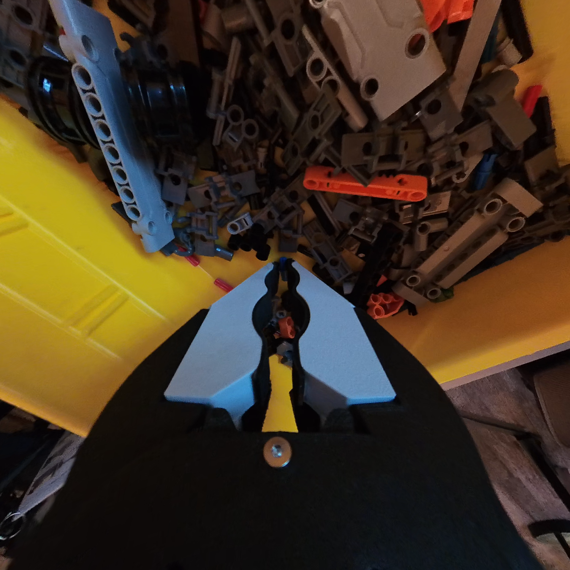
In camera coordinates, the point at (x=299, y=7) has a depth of 0.079 m.
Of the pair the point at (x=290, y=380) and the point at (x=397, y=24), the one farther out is the point at (x=290, y=380).
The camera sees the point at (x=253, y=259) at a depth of 0.155 m.
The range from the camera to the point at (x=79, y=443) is 0.770 m.
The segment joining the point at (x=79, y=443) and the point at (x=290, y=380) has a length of 0.996 m.
